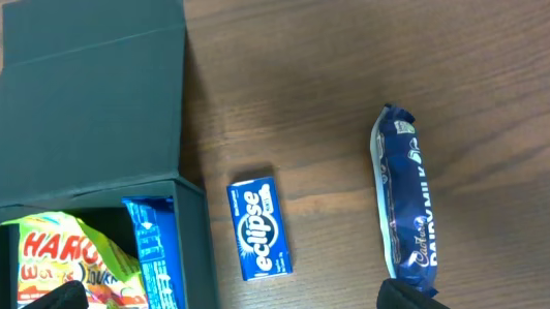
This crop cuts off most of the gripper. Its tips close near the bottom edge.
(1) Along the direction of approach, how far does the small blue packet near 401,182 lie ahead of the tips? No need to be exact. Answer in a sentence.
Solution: The approach-axis offset between the TCP and the small blue packet near 401,182 is 6 inches.
